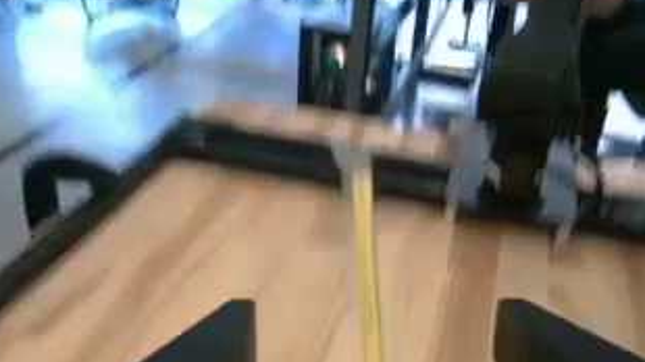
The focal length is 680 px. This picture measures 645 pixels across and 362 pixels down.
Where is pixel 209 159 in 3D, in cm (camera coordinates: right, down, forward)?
(-12.5, -2.3, 74.4)

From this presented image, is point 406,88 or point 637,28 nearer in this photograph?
point 637,28

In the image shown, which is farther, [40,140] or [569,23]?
[40,140]

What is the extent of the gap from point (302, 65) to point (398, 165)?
1.95 meters

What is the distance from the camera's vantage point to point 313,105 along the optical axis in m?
2.66

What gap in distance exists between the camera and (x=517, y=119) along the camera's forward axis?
618mm

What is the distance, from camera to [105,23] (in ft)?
13.57

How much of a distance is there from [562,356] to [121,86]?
3.38m

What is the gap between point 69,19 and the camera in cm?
414.4

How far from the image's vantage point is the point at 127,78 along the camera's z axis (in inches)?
132.28

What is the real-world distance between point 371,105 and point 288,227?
1756mm

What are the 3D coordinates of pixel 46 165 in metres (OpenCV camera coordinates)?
(-0.263, -0.014, 0.642)

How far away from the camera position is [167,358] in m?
0.08

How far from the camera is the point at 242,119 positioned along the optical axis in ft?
2.73

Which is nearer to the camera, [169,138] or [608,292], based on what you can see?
[608,292]

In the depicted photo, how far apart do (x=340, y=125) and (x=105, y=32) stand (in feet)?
11.42

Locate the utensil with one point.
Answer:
[369, 304]

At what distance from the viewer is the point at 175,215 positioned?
0.65 metres
